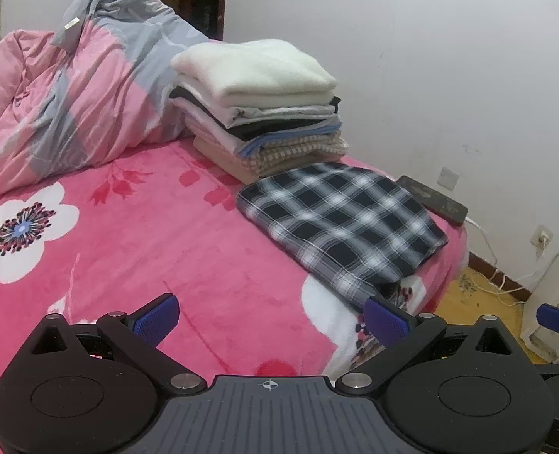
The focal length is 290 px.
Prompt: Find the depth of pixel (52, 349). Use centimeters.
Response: Close to 7.0 centimeters.

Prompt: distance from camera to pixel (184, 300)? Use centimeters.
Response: I'd say 28.5 centimeters.

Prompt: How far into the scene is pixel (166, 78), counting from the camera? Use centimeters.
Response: Close to 54.5 centimeters.

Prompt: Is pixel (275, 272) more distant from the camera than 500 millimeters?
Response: No.

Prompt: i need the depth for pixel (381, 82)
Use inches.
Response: Around 44.3 inches.

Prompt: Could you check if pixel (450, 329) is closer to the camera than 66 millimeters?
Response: No.

